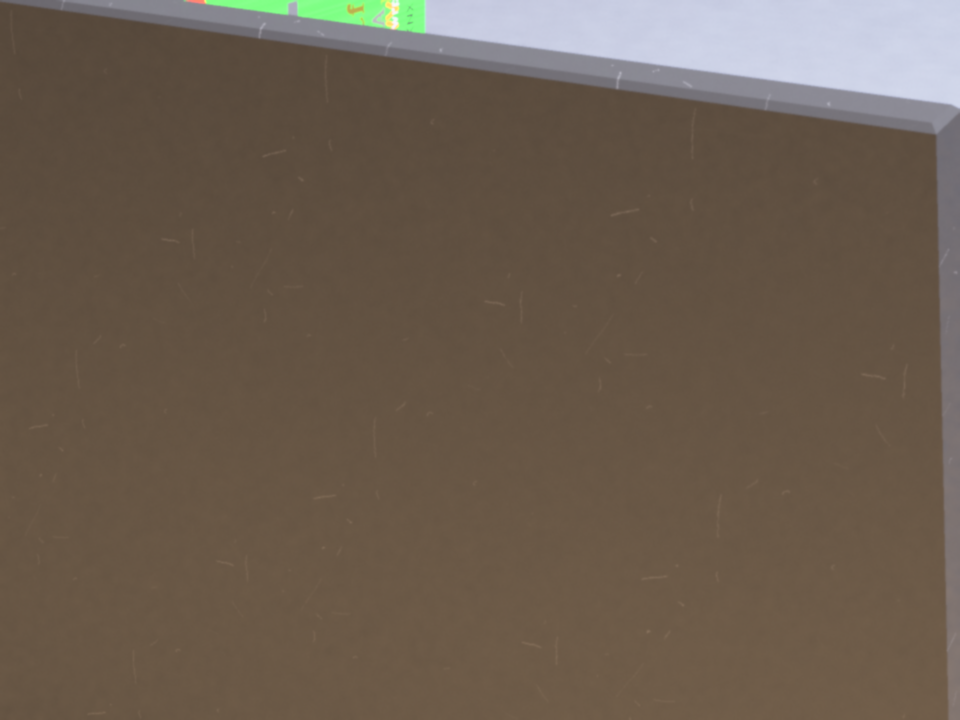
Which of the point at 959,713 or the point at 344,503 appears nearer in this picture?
the point at 959,713

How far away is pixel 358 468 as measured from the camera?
16.16 inches

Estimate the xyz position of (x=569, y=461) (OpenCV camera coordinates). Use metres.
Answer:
(0.013, 0.015, 0.387)

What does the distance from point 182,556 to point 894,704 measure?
0.416ft

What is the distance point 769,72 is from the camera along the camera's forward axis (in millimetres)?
4212

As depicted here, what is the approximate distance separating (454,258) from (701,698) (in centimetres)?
7.4

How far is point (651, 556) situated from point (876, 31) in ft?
13.835

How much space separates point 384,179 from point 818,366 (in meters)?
0.069

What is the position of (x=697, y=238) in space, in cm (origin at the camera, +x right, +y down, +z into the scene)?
(2.9, -1.6, 35.6)

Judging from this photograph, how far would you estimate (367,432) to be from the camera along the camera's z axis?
0.406 metres

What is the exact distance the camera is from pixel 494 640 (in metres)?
0.412

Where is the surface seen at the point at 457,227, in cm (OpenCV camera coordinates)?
(-0.3, -1.9, 37.8)

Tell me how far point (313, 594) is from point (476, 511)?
0.041 m

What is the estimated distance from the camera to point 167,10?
0.393 meters

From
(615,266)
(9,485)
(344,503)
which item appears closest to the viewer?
(615,266)

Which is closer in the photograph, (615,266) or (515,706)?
(615,266)

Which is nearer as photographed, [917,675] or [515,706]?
[917,675]

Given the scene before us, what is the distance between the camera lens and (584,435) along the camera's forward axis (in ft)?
1.256

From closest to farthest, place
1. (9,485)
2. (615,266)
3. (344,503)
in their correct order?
1. (615,266)
2. (344,503)
3. (9,485)

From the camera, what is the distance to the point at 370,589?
0.421 meters

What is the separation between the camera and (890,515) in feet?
1.181

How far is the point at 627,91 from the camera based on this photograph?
352 mm

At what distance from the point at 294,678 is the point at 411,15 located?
0.452 meters
